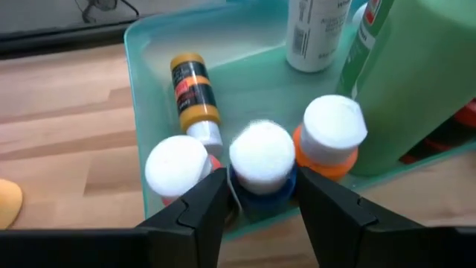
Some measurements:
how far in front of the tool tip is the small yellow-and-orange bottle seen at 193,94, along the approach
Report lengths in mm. approx. 104 mm
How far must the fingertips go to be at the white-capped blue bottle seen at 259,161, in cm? approx. 1.7 cm
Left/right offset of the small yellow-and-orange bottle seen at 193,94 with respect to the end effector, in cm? 5.2 cm left
